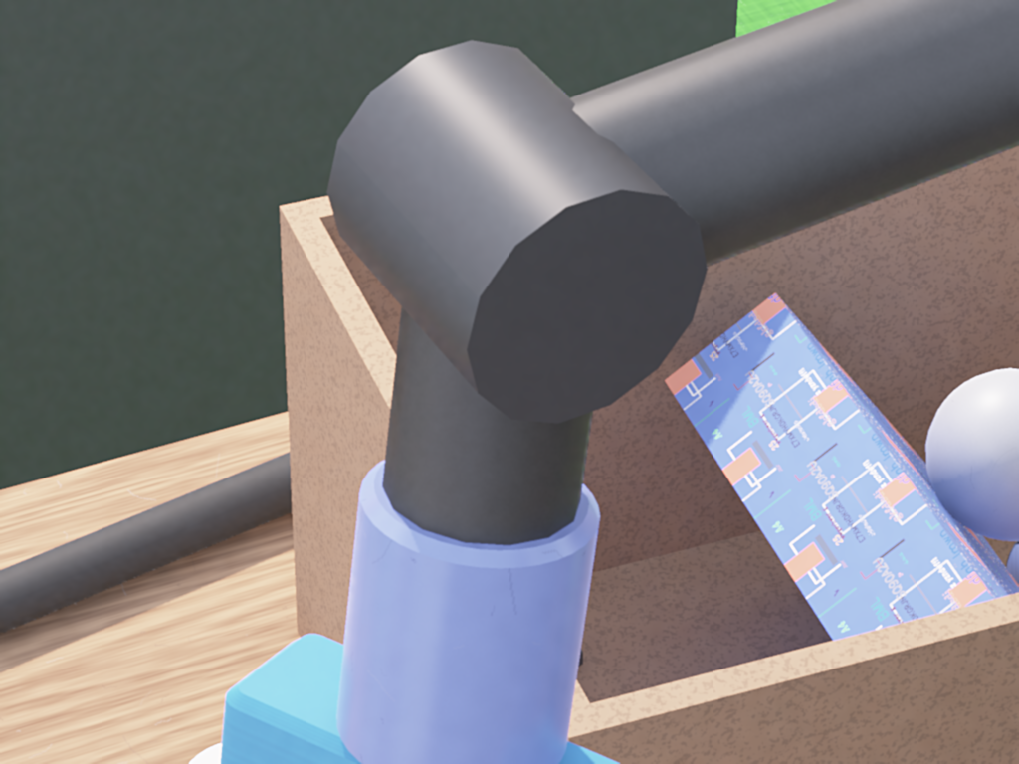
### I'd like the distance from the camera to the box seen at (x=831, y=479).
It's 126 centimeters away.

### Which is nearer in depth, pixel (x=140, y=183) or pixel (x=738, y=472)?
Closer: pixel (x=738, y=472)

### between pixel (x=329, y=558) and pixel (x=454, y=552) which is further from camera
It's pixel (x=329, y=558).

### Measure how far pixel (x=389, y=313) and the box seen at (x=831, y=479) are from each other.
Roughly 19 centimeters in a straight line.

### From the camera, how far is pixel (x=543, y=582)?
Pixel (x=543, y=582) sits about 79 centimeters away.

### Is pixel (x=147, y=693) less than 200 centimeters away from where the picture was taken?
Yes.

